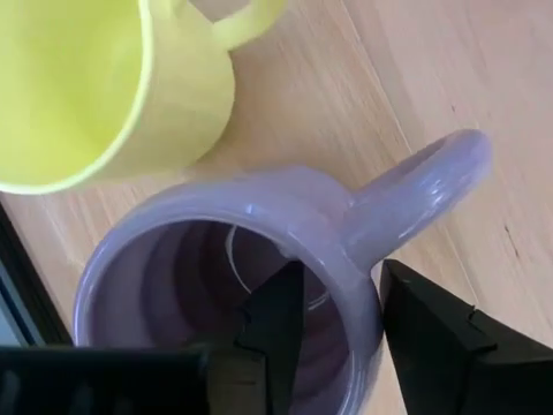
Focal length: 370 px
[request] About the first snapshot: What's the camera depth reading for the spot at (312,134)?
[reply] Around 9.1 in
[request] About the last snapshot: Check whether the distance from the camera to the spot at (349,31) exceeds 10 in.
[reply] No
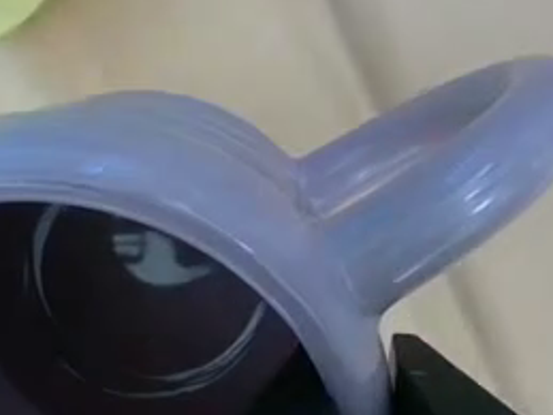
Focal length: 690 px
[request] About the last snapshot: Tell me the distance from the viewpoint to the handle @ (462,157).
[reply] Around 4.0 in
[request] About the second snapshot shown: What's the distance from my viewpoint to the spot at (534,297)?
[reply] Around 10.9 in
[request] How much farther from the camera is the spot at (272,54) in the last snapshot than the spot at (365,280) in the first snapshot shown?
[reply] 7.5 in
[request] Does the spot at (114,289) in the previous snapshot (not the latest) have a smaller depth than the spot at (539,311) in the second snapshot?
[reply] Yes
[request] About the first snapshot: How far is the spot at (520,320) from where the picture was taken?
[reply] Around 8.6 in
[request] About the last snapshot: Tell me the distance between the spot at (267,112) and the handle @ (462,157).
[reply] Around 7.3 in
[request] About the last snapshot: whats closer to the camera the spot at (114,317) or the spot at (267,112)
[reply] The spot at (114,317)
